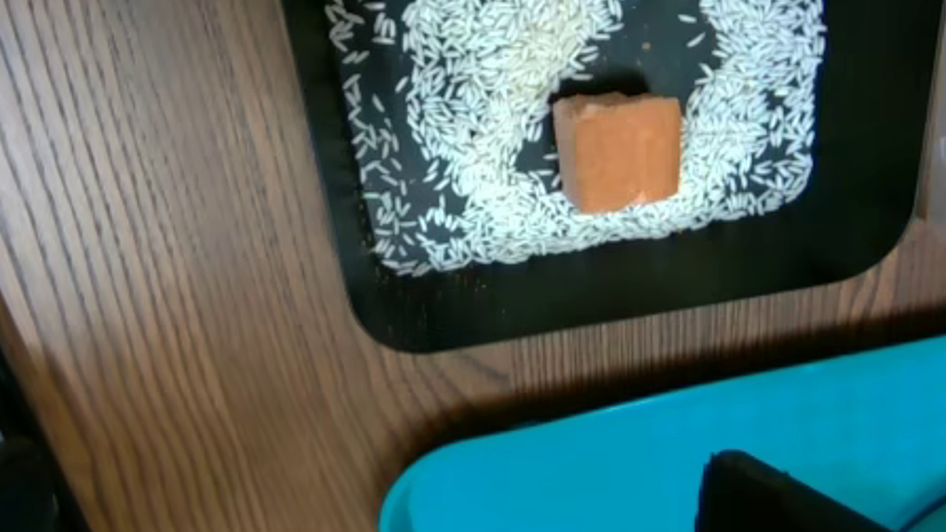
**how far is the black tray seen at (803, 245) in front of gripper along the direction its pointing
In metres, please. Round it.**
0.16

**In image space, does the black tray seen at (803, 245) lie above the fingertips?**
yes

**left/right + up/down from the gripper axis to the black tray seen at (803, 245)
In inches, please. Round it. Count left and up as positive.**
(-6, -2)

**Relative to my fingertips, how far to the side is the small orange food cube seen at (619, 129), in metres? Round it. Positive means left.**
-0.08

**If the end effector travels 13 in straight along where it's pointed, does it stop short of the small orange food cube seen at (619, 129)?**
no

